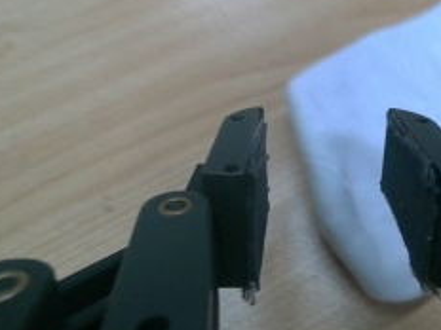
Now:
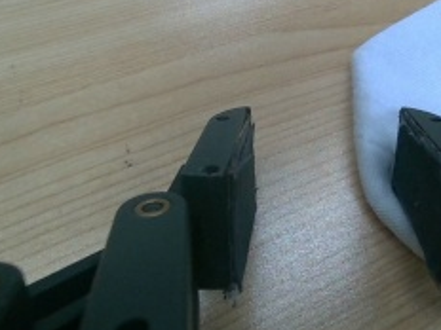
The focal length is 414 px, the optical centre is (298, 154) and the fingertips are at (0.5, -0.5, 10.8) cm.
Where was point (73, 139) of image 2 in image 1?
[65, 193]
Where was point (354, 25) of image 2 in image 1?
[292, 63]
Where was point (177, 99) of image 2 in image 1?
[144, 150]
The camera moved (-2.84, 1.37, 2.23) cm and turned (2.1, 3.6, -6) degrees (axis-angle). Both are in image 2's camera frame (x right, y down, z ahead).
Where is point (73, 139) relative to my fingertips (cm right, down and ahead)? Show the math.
In image 1: (65, 193)
Lens distortion: small
Corrected for the turn = (65, 193) rotated by (-2.1, -3.6, 6) degrees = (25, 183)
Disparity in x = 25 - 73 = -48 px
Pixels from centre = 25 - 298 = -273 px
Depth = (focal length * move right - pixels from centre * move ahead) / disparity = (414 * (-2.84) - (-273) * 2.23) / (-48) = (-1175.76 - (-608.79)) / (-48) = -566.97 / (-48) = 11.8 cm
Right of the camera = (x - centre x) * depth / focal length = (73 - 298) * 11.8 / 414 = -6.4 cm
Down from the camera = (y - centre y) * depth / focal length = (139 - 154) * 11.8 / 414 = -0.4 cm
Offset = (right, down, depth) - fingertips = (-6.4, -0.4, 11.8) - (0.5, -0.5, 10.8) = (-6.9, 0.1, 1.0) cm
Would the fingertips close on that exact spot? no
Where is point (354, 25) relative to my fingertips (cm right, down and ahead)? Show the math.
In image 1: (292, 63)
Lens distortion: small
Corrected for the turn = (292, 63) rotated by (-2.1, -3.6, 6) degrees = (275, 77)
Disparity in x = 275 - 354 = -79 px
Pixels from centre = 275 - 298 = -23 px
Depth = (focal length * move right - pixels from centre * move ahead) / disparity = (414 * (-2.84) - (-23) * 2.23) / (-79) = (-1175.76 - (-51.29)) / (-79) = -1124.47 / (-79) = 14.2 cm
Right of the camera = (x - centre x) * depth / focal length = (354 - 298) * 14.2 / 414 = 1.9 cm
Down from the camera = (y - centre y) * depth / focal length = (25 - 154) * 14.2 / 414 = -4.4 cm
Offset = (right, down, depth) - fingertips = (1.9, -4.4, 14.2) - (0.5, -0.5, 10.8) = (1.4, -3.9, 3.4) cm
Would the fingertips close on that exact spot? no
